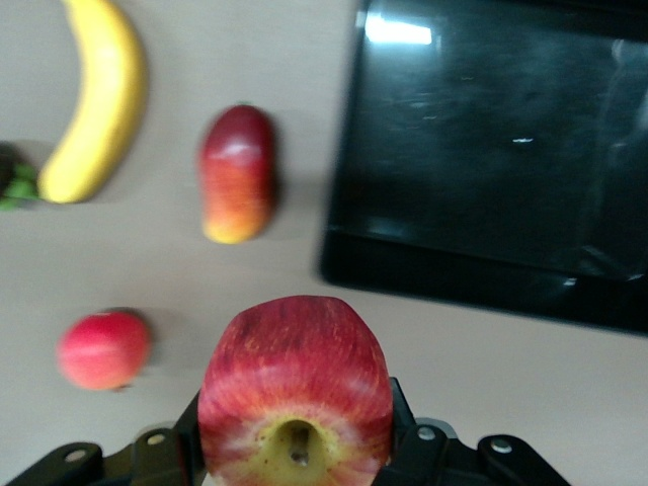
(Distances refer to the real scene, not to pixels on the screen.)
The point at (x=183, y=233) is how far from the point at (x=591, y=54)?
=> roughly 39.4 cm
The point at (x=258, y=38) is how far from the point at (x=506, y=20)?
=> roughly 20.3 cm
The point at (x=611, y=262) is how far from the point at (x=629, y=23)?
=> roughly 20.5 cm
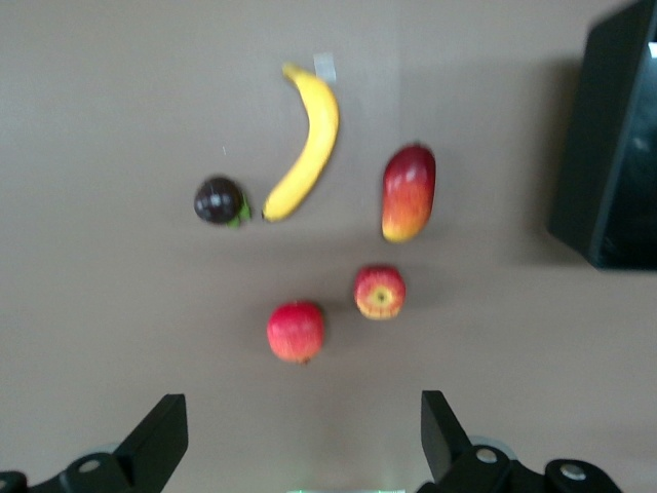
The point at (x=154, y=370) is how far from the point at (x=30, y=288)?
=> roughly 21.3 cm
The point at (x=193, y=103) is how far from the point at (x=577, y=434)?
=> roughly 73.8 cm
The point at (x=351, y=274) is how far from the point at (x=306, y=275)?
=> roughly 6.3 cm
